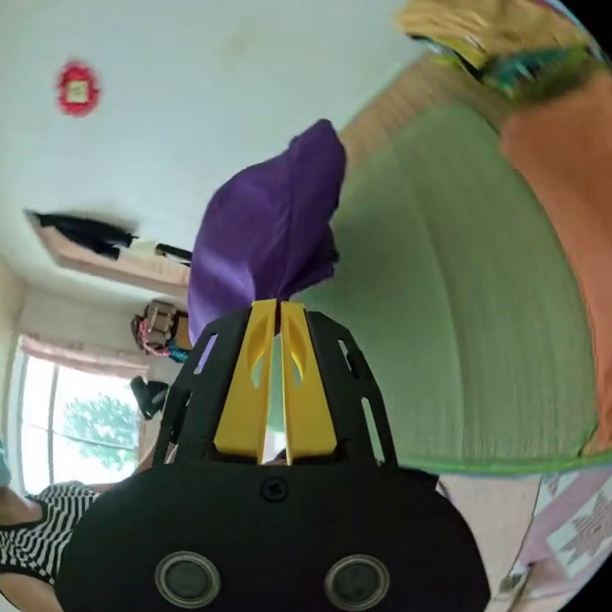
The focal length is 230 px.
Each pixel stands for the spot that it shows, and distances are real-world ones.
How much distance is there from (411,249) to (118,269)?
2.813 metres

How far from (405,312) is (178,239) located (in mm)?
1557

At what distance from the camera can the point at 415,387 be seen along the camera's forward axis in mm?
380

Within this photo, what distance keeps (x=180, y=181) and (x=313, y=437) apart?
4.320 feet

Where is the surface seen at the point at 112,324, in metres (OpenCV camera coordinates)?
(-2.812, 0.273, 2.676)

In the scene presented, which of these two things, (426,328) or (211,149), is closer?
(426,328)

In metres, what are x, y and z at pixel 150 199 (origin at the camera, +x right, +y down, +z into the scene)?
(-0.871, -0.621, 1.073)

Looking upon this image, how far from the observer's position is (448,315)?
362 millimetres

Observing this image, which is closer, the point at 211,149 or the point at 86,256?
the point at 211,149

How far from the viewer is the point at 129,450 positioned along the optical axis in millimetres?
2533

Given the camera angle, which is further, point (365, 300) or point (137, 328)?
point (137, 328)

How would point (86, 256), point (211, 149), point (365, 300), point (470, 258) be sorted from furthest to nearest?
point (86, 256), point (211, 149), point (365, 300), point (470, 258)

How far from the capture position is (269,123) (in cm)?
75.5

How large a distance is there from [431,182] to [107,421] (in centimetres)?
434.3

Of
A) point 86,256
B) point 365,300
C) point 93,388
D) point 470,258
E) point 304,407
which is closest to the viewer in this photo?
point 304,407

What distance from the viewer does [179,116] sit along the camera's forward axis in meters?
0.668

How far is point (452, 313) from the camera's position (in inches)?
14.02

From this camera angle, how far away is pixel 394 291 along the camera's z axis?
1.528ft

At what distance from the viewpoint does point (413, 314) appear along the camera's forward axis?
0.420 meters

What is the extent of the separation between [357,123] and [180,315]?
9.360ft

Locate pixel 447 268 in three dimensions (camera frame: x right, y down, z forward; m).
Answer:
(0.253, -0.065, 0.377)

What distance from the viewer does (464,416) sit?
11.65 inches

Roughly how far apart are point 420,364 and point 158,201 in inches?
57.06
